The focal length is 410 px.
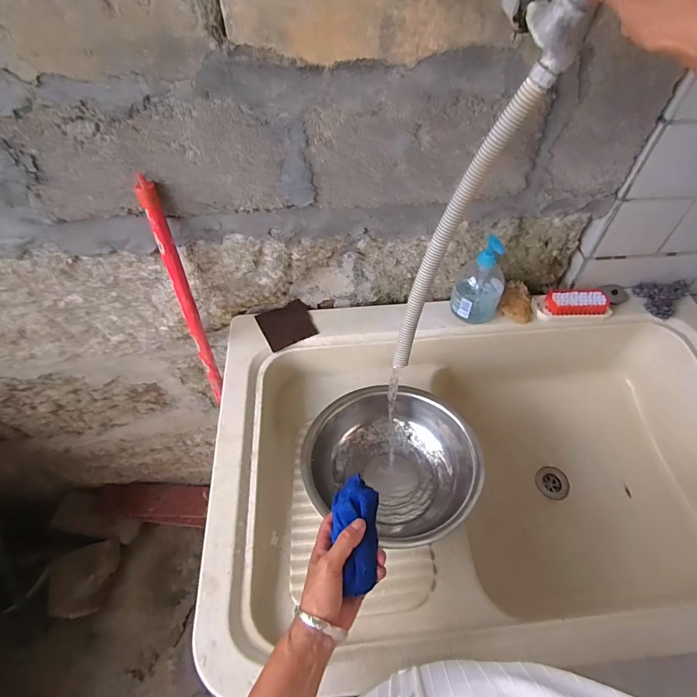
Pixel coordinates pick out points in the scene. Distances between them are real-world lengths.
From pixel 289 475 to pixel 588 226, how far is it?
0.662 metres

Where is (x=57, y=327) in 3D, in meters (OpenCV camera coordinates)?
(-0.506, -0.036, 0.742)

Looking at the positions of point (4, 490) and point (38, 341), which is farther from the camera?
point (4, 490)

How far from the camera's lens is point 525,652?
0.454 meters

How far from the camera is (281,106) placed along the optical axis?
1.613 ft

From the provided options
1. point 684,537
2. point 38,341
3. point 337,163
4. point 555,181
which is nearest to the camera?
point 337,163

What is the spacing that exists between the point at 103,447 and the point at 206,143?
929 millimetres

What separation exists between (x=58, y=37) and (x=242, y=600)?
2.115ft

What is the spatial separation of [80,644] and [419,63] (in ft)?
4.976

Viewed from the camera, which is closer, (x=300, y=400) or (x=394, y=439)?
(x=394, y=439)

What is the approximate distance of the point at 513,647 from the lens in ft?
1.502

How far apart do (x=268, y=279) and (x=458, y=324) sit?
348 millimetres

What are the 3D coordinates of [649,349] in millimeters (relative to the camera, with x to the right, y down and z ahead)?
(583, 2, 760)

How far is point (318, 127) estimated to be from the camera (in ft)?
1.679

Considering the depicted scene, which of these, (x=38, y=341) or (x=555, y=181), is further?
(x=38, y=341)

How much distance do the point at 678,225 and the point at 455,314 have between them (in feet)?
1.335

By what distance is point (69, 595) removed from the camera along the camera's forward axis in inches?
44.10

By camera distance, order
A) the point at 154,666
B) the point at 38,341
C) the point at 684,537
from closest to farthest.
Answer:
the point at 684,537 → the point at 38,341 → the point at 154,666

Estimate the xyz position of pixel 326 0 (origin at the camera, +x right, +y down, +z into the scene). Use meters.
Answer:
(-0.021, -0.350, 0.424)

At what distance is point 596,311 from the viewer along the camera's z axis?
2.391 ft

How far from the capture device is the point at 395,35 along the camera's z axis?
1.484ft

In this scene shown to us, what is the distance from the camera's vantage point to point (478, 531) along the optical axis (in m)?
0.709

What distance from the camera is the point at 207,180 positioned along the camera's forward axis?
0.553 meters
